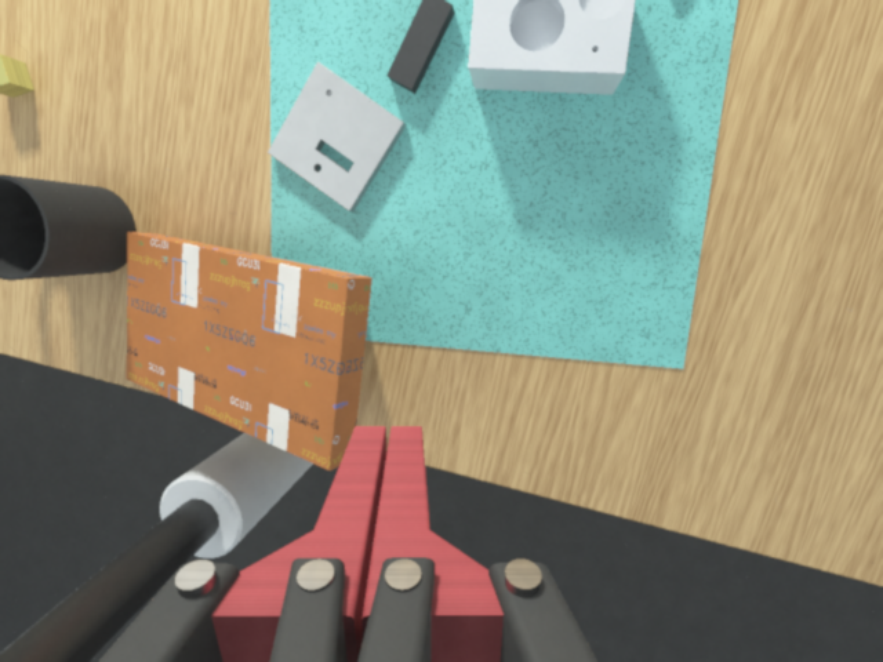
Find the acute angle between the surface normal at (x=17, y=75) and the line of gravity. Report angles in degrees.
90°
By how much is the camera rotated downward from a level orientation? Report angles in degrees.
76°
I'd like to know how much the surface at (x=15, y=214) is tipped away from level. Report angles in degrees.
90°
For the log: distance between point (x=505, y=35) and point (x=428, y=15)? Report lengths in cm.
7.8 cm
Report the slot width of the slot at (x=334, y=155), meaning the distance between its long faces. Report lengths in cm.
1.0 cm
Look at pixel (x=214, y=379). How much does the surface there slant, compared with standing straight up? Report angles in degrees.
69°
